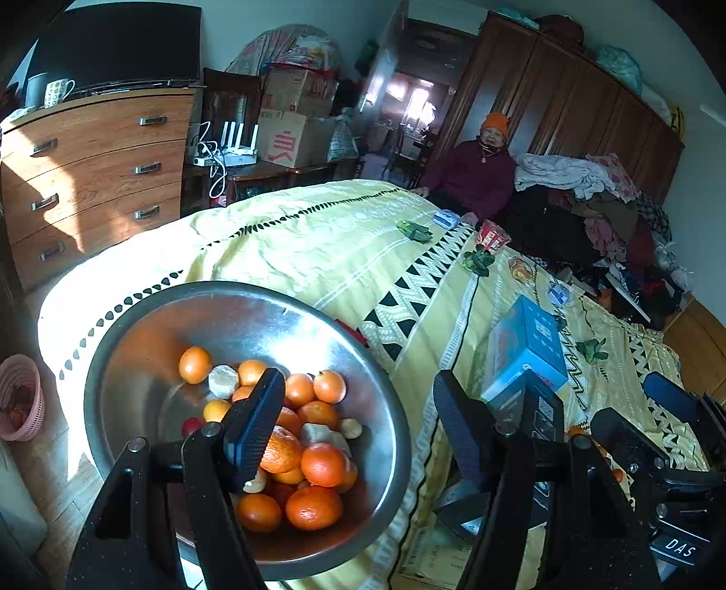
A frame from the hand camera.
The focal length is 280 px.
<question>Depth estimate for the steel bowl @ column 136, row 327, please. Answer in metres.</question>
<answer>I'd estimate 0.184m.</answer>
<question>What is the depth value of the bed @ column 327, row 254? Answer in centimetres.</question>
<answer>Roughly 56.2cm from the viewpoint.</answer>
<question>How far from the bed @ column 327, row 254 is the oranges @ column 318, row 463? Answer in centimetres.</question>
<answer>Close to 43.9cm.</answer>
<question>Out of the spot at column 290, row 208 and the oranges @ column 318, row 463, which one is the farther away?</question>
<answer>the spot at column 290, row 208</answer>
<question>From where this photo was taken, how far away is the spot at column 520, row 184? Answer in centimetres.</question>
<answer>134.0cm or so.</answer>
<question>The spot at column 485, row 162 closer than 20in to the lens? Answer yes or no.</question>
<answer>No.</answer>
